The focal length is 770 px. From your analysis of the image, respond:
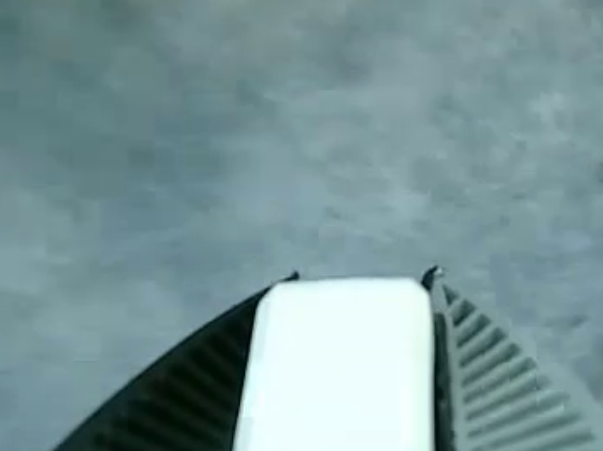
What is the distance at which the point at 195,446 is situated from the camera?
0.096 meters

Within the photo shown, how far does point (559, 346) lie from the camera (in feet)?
0.552

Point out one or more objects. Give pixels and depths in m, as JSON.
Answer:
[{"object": "white socket block", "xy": [336, 436], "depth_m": 0.097}]

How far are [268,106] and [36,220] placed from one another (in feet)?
0.191

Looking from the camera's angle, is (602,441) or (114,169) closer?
(602,441)

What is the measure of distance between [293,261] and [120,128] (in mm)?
46

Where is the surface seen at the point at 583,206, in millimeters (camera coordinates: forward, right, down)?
(156, 58, -4)

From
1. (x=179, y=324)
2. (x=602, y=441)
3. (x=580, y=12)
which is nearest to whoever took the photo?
(x=602, y=441)

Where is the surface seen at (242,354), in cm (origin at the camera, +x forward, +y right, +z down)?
(11.2, -0.8, 1.9)

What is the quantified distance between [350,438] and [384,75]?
79 mm

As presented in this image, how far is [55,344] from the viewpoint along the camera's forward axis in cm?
18.4

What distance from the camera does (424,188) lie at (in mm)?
159

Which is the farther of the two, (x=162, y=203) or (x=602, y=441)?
(x=162, y=203)

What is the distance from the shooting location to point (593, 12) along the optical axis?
0.464ft

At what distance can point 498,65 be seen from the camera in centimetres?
14.7

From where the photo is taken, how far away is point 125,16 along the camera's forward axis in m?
0.153

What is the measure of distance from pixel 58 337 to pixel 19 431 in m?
0.029

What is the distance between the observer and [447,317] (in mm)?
114
